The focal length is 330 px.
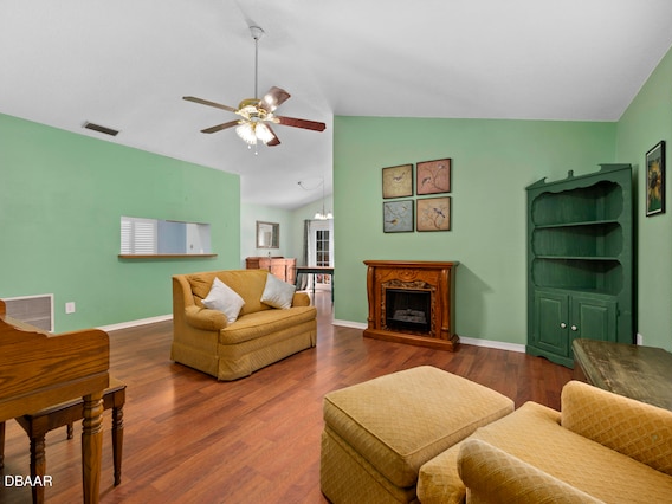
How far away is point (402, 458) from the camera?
104 cm

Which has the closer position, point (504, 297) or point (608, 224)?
point (608, 224)

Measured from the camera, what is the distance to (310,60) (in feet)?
10.2

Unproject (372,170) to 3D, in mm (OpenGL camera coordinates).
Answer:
(481, 1084, -4348)

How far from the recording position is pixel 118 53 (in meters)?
2.85

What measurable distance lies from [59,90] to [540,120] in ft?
15.8

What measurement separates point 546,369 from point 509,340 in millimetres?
621

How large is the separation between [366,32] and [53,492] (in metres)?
3.26

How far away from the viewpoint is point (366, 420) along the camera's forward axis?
1231 mm

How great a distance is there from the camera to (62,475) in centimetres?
154

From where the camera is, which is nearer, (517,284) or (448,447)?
(448,447)

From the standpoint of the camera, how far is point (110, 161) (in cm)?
423

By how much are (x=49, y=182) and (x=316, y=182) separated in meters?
5.09

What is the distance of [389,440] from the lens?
1.11m

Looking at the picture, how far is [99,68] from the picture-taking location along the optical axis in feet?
9.71

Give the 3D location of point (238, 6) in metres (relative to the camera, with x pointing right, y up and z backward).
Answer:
(-0.75, 1.89, -2.51)

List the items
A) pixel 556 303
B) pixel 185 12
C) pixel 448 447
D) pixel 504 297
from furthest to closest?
pixel 504 297
pixel 556 303
pixel 185 12
pixel 448 447

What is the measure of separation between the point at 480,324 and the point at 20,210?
17.1ft

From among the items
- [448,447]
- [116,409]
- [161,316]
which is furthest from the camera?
[161,316]

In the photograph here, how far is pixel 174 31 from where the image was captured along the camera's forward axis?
272cm

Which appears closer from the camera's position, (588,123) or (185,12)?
(185,12)

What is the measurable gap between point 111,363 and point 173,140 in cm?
296

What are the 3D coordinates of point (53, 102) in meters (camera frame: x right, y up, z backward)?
(-2.88, 1.52, -3.31)
